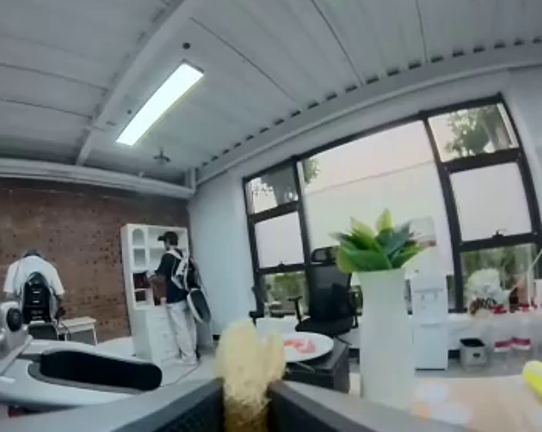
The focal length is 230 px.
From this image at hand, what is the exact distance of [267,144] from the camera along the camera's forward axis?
123.22 inches

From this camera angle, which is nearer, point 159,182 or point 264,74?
point 264,74

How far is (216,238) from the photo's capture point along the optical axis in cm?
364.2

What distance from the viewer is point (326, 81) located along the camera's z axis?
2.427 meters

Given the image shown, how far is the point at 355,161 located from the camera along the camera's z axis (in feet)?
9.577

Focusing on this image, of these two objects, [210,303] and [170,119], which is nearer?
[170,119]

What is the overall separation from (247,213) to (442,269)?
2.659 meters

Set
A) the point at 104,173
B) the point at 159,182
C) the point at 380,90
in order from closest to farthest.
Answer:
the point at 380,90 → the point at 104,173 → the point at 159,182

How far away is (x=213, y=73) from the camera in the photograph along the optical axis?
2115 mm

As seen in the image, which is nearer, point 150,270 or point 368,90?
point 368,90

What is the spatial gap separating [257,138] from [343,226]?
1.656 m

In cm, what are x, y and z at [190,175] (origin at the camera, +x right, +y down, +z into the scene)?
(-132.3, -71.3, 380.9)

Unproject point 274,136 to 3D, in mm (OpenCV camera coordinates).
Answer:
(47, -1047, 3087)

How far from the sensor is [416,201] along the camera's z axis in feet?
8.039

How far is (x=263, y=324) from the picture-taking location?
291.6cm

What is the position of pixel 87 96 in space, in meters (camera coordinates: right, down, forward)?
(-1.749, -1.276, 1.872)

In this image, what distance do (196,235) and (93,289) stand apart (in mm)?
1877

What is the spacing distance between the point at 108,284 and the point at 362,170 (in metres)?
3.597

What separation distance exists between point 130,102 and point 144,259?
195.2cm

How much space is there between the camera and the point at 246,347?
106mm

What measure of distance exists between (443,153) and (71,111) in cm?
396.5

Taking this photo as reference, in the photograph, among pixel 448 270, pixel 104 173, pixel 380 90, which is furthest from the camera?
pixel 104 173

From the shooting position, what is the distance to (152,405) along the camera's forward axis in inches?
2.18
